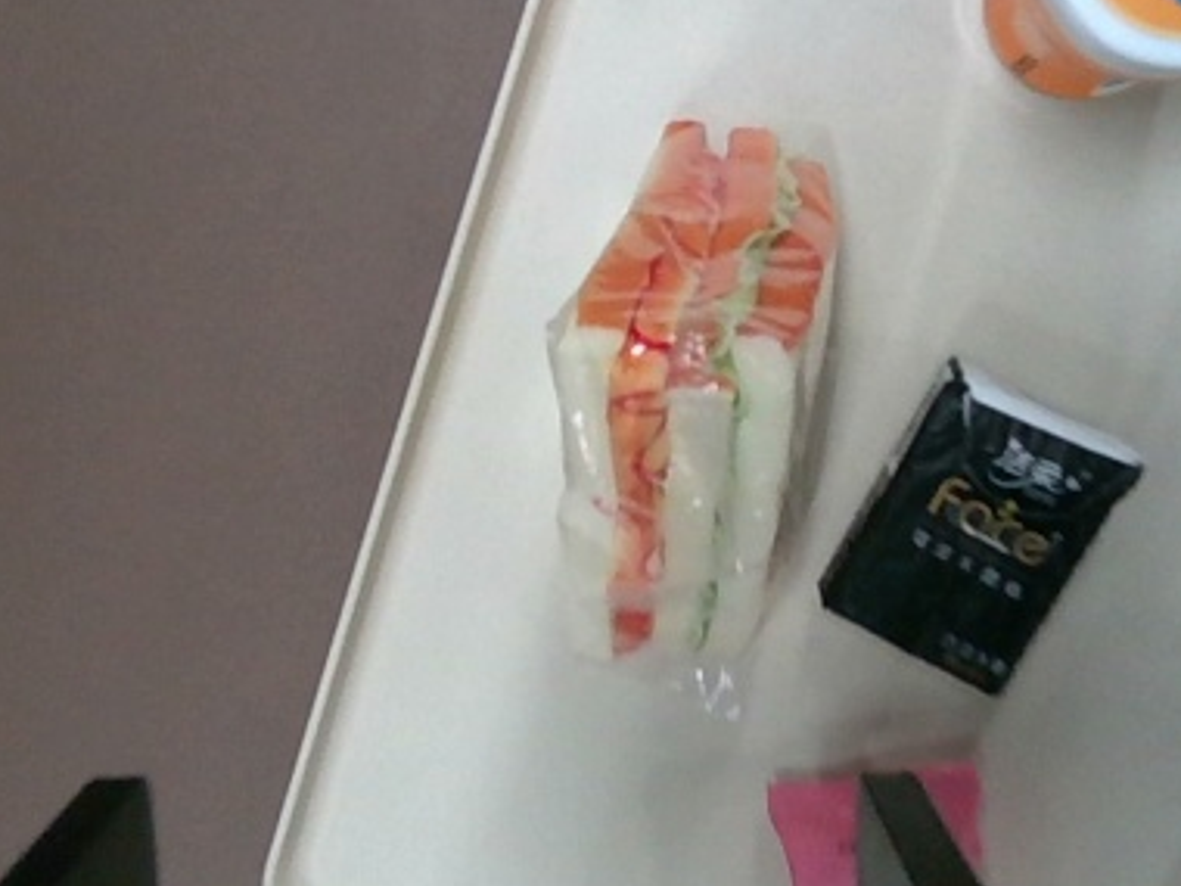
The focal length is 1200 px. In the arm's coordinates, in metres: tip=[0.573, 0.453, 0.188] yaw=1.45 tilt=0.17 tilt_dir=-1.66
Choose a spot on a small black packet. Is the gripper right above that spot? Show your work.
Small black packet: at (980, 526)
Spot straight below the gripper: (639, 537)
Offset right in the image ~ 0.080 m
Offset up in the image ~ -0.007 m
Image right, in the arm's axes = (cos(yaw), sin(yaw)) = (cos(1.45), sin(1.45)) = (0.121, 0.993)
Image up, in the arm's axes = (-sin(yaw), cos(yaw)) = (-0.993, 0.121)
Move = offset right * image right + offset up * image up = 0.080 * (0.121, 0.993) + (-0.007) * (-0.993, 0.121) = (0.017, 0.079) m
Target = tip + move = (0.573, 0.453) + (0.017, 0.079) = (0.590, 0.532) m
Length of the move = sqrt(0.017**2 + 0.079**2) = 0.081 m
Lined up (within 0.02 m)? 0.081 >= 0.02, so no
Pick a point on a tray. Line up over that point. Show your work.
Tray: at (489, 844)
Spot straight below the gripper: (639, 537)
Offset right in the image ~ -0.057 m
Offset up in the image ~ -0.116 m
Image right, in the arm's axes = (cos(yaw), sin(yaw)) = (cos(1.45), sin(1.45)) = (0.121, 0.993)
Image up, in the arm's axes = (-sin(yaw), cos(yaw)) = (-0.993, 0.121)
Move = offset right * image right + offset up * image up = -0.057 * (0.121, 0.993) + (-0.116) * (-0.993, 0.121) = (0.108, -0.071) m
Target = tip + move = (0.573, 0.453) + (0.108, -0.071) = (0.681, 0.382) m
Length of the move = sqrt(0.108**2 + (-0.071)**2) = 0.129 m
Lined up to begin with (within 0.02 m)? 0.129 >= 0.02, so no
